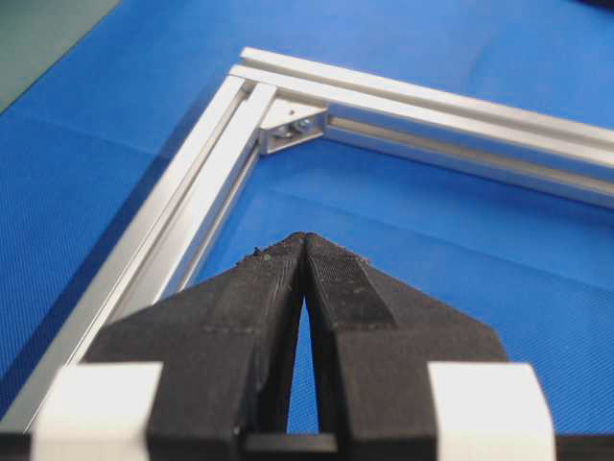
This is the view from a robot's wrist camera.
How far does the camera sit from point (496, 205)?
It's roughly 0.314 m from the lens.
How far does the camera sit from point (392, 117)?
It's roughly 0.318 m from the lens.
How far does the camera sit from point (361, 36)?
It's roughly 0.409 m from the lens.
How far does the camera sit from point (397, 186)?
It's roughly 0.319 m from the lens.
